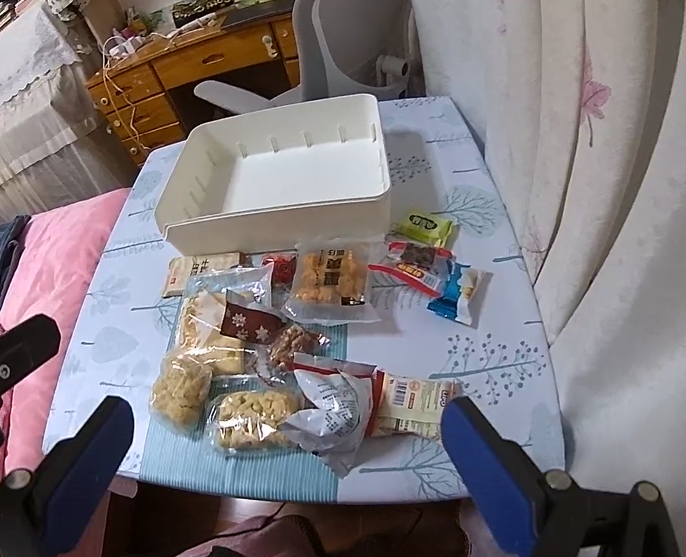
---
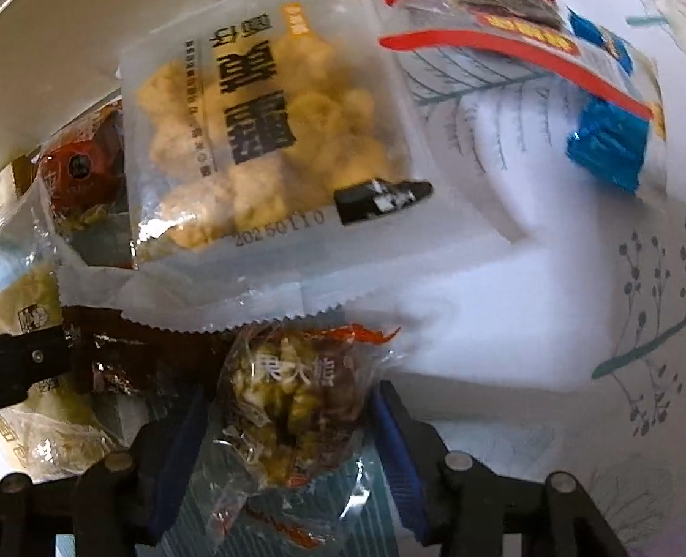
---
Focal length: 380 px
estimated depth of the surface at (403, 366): 5.2 inches.
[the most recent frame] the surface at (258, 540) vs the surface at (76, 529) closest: The surface at (76, 529).
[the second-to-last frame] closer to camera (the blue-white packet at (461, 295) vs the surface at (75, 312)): The blue-white packet at (461, 295).
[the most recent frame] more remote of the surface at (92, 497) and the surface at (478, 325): The surface at (478, 325).
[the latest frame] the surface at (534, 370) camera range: 5.0 inches.
